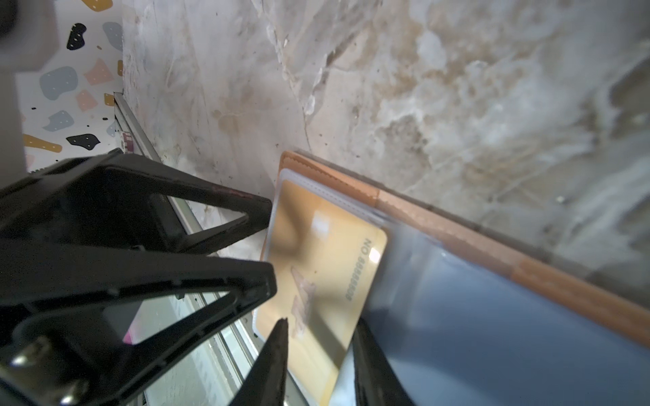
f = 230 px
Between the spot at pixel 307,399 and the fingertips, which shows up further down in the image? The spot at pixel 307,399
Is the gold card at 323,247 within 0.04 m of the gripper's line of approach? Yes
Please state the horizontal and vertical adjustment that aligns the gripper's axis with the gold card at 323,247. 0.002 m right / 0.029 m up
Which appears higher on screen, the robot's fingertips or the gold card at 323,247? The gold card at 323,247
